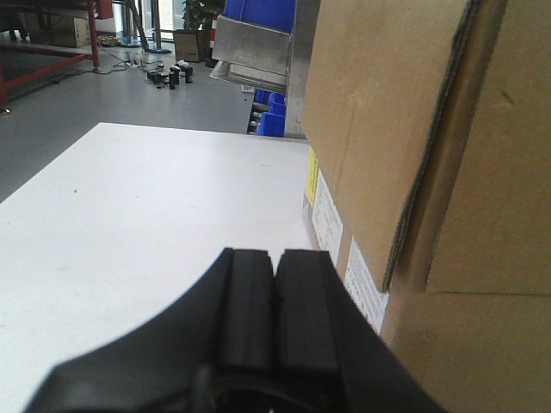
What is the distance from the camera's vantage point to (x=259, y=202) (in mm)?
541

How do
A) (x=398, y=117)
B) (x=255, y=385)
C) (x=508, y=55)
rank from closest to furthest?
(x=255, y=385), (x=508, y=55), (x=398, y=117)

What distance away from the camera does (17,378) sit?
0.289m

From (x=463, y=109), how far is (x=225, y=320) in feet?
0.417

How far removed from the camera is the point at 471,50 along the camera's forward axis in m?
0.155

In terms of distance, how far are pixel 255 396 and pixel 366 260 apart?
0.547ft

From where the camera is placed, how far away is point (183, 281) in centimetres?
38.9

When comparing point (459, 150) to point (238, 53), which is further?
point (238, 53)

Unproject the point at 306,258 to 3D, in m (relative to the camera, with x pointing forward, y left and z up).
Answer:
(0.102, -0.010, -0.017)

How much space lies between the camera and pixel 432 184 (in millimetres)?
173

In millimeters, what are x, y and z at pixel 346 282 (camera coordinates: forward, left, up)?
(280, -54, -63)

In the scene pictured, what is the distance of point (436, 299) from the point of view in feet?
0.632

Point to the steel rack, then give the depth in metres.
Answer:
(257, 47), 0.729 metres

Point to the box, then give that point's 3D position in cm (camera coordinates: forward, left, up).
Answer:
(413,155), at (18.1, -6.3, 1.3)

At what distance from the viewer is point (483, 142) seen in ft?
0.532

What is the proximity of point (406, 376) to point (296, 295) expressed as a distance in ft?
0.087

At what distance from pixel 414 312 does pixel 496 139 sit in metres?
0.085

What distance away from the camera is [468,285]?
0.190 metres

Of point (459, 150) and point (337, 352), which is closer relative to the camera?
point (337, 352)
